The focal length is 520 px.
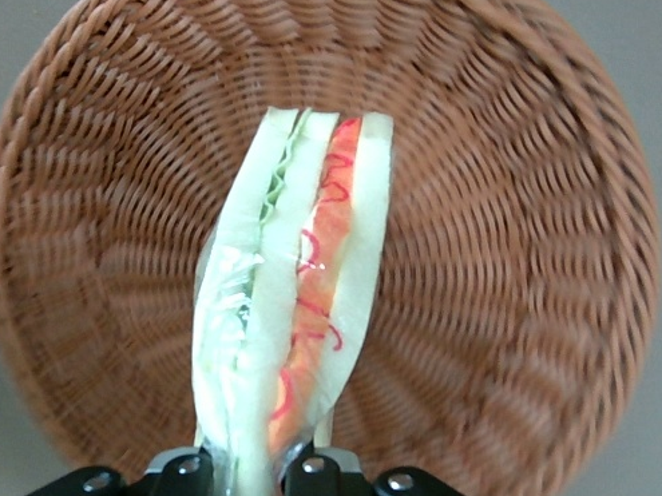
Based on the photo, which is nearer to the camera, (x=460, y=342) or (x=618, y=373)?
(x=618, y=373)

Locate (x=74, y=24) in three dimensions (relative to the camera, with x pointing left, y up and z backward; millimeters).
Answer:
(104, 90, -205)

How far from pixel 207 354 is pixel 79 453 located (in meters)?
0.164

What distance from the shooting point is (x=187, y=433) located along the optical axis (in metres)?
0.278

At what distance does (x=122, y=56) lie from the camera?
222mm

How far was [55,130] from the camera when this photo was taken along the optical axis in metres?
0.227

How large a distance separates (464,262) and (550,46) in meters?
0.103

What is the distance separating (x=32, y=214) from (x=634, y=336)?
26.7 centimetres

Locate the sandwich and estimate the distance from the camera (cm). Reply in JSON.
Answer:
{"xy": [290, 308], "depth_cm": 13.7}

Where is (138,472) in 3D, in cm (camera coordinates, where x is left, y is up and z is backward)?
(9.8, -11.5, -25.7)

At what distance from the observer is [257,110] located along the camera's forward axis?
252 millimetres

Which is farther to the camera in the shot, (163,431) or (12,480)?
(12,480)

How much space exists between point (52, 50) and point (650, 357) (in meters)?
0.317

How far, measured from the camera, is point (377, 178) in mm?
160

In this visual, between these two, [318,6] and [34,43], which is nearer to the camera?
[318,6]

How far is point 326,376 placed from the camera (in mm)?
135

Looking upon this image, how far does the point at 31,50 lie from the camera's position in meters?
0.263

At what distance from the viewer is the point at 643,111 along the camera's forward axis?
0.820 ft
